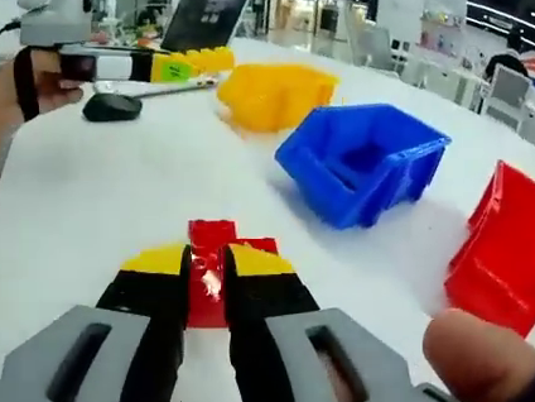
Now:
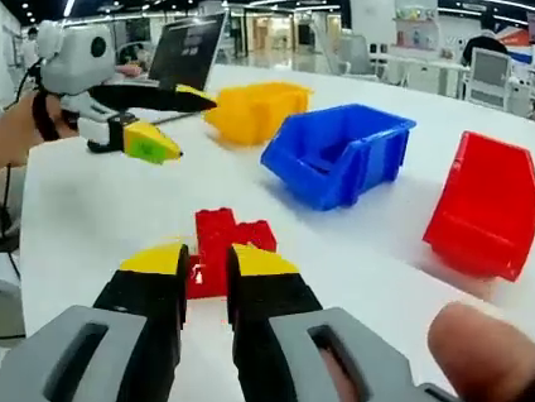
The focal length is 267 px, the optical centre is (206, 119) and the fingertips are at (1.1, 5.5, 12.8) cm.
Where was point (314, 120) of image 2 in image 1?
[342, 117]
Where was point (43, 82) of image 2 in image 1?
[25, 36]
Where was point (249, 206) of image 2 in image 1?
[255, 216]
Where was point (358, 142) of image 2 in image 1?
[396, 156]
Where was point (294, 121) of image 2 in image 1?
[321, 116]
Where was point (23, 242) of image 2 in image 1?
out of view
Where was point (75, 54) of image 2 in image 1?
[65, 8]
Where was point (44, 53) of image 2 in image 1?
[32, 5]
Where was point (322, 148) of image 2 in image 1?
[345, 151]
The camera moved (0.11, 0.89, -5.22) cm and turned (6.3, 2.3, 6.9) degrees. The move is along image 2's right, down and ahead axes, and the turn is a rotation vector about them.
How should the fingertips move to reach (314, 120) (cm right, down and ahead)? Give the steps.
Same point in image 1: (342, 117)
Lens distortion: too large to triangulate
Estimated depth ~ 32.6 cm
Right of the camera ~ 14.1 cm
Down from the camera ~ 0.1 cm
From the fingertips = (right, down, depth) - fingertips = (14.1, 0.1, 32.6) - (1.1, 5.5, 12.8) = (13.0, -5.4, 19.8) cm
Between the fingers? no
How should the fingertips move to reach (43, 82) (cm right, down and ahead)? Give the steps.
Same point in image 1: (25, 36)
Lens distortion: too large to triangulate
Estimated depth ~ 24.4 cm
Right of the camera ~ -17.3 cm
Down from the camera ~ -3.9 cm
From the fingertips = (right, down, depth) - fingertips = (-17.3, -3.9, 24.4) - (1.1, 5.5, 12.8) = (-18.4, -9.4, 11.6) cm
Between the fingers? no
